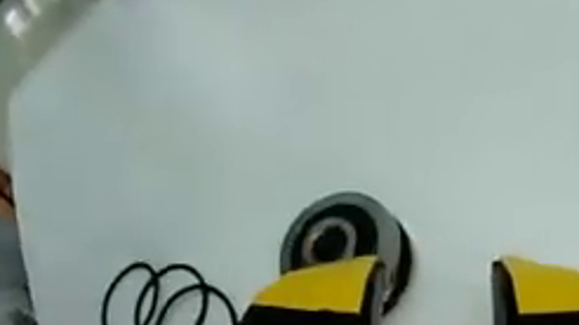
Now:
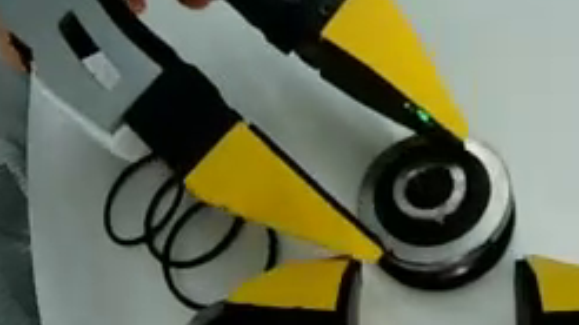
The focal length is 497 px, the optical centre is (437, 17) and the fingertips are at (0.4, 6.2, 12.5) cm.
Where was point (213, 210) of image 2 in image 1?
[185, 298]
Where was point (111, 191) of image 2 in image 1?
[105, 301]
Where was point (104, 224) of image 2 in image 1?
out of view
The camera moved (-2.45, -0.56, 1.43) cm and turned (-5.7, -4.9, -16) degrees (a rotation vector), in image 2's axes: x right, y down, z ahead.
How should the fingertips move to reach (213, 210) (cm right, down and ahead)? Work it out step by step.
In image 1: (185, 298)
Lens distortion: too large to triangulate
Depth by eye ≈ 15.1 cm
Right of the camera ≈ -7.8 cm
Down from the camera ≈ 6.7 cm
From the fingertips = (right, down, depth) − fingertips = (-7.8, 6.7, 15.1) − (0.4, 6.2, 12.5) = (-8.2, 0.5, 2.6) cm
Would closing now pinch that exact spot? no
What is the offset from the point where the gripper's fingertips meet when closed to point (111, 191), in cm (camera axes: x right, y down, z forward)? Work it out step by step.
In image 1: (105, 301)
Lens distortion: too large to triangulate
Depth by eye ≈ 16.1 cm
Right of the camera ≈ -13.2 cm
Down from the camera ≈ 7.1 cm
From the fingertips = (right, down, depth) − fingertips = (-13.2, 7.1, 16.1) − (0.4, 6.2, 12.5) = (-13.6, 0.9, 3.6) cm
Would closing now pinch that exact spot? no
